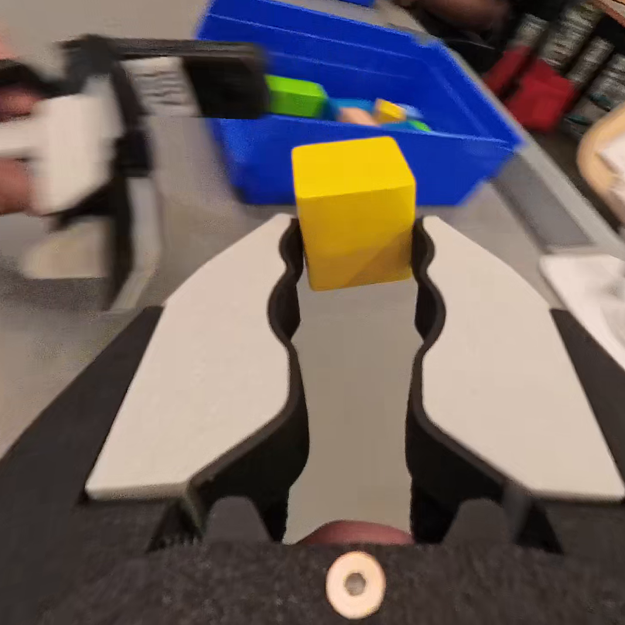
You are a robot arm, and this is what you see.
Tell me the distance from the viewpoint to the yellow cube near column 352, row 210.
0.114 metres
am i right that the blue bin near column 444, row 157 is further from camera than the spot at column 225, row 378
Yes
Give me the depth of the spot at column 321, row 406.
0.335 metres
